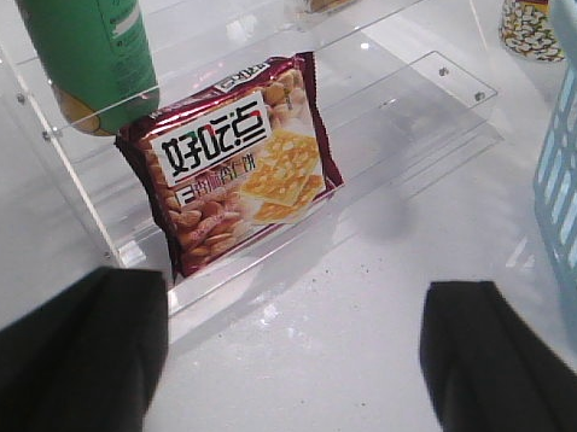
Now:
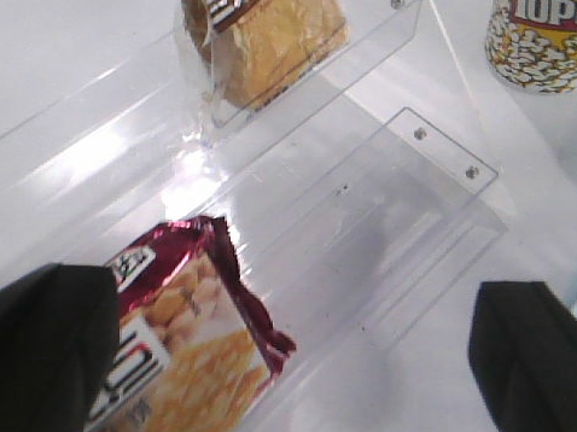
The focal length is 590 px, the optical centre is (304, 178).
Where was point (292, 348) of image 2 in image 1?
[341, 183]
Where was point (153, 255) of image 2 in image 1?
[268, 65]
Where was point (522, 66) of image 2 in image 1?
[523, 37]
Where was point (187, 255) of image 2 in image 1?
[290, 66]
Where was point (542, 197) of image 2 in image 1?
[531, 121]
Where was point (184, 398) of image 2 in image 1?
[273, 170]
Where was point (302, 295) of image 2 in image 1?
[349, 161]
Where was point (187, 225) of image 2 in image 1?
[290, 55]
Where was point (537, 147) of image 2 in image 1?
[531, 93]
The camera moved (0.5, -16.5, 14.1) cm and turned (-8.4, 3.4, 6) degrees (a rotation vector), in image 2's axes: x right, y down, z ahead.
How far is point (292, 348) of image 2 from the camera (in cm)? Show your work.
In image 1: (341, 183)
Lens distortion: small
With the camera's turn undone = (341, 183) rotated by (8.4, -3.4, -6) degrees = (302, 94)
Parallax in y = 94 − 348 = -254 px
Pixels from centre = 94 − 178 = -84 px
Depth = (focal length × move down − pixels from centre × move ahead) / parallax = (590 × (-16.5) − (-84) × 14.1) / (-254) = (-9735 − (-1184.4)) / (-254) = -8550.6 / (-254) = 33.7 cm
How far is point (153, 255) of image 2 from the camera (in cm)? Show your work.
In image 1: (268, 65)
Lens distortion: small
With the camera's turn undone = (268, 65) rotated by (8.4, -3.4, -6) degrees = (214, -22)
Parallax in y = -22 − 255 = -277 px
Pixels from centre = -22 − 178 = -200 px
Depth = (focal length × move down − pixels from centre × move ahead) / parallax = (590 × (-16.5) − (-200) × 14.1) / (-277) = (-9735 − (-2820)) / (-277) = -6915 / (-277) = 25.0 cm
